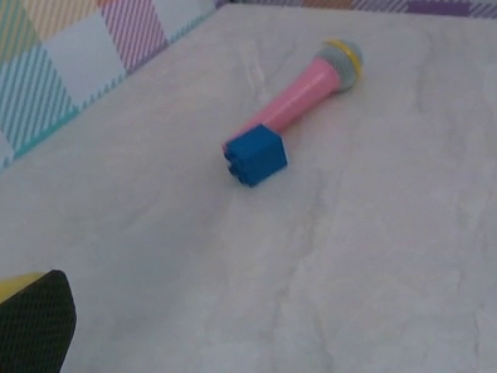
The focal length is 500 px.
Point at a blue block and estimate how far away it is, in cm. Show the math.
Pixel: (254, 154)
Edge pixels: (229, 171), (282, 141)
Size in the image = √((282 - 229)² + (171 - 141)²) = 61 px
Actual size ≈ 5.2 cm
Depth = focal length · actual size / size in the image = 500 · 5.2 / 61 = 42.6 cm
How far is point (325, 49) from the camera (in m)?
0.493
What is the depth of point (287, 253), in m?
0.353
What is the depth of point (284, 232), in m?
0.369
